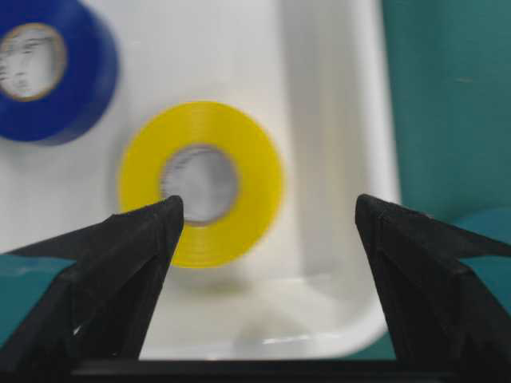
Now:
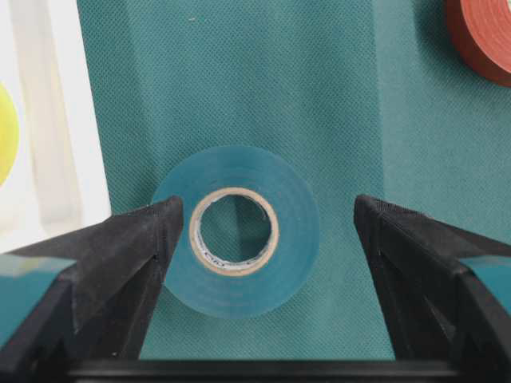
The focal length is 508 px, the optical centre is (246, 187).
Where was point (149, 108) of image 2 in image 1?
[413, 164]
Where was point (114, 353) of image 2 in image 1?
on the gripper
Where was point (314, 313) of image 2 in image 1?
out of view
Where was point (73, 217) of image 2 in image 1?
[338, 269]
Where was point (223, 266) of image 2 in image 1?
hidden
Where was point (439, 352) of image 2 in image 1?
on the gripper
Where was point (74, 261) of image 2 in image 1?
on the gripper
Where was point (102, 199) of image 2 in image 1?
hidden
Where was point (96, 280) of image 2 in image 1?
on the gripper
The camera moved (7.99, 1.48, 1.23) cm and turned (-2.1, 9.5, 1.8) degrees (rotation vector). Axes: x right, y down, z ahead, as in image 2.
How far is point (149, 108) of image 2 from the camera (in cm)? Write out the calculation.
Match in image 1: (413, 164)
Lens distortion: small
With the camera's turn undone = (413, 164) rotated by (2.1, -9.5, -1.8) degrees = (323, 143)
Parallax in x = 323 - 149 = 174 px
Pixels from centre = 323 - 246 = 77 px
Depth = (focal length × move right - pixels from centre × move ahead) / parallax = (508 × 7.99 - 77 × 1.23) / 174 = (4058.92 - 94.71) / 174 = 3964.21 / 174 = 22.8 cm
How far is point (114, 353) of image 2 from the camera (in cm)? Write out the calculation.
Match in image 1: it moves with the camera, so can't triangulate
Depth ≈ 12.4 cm
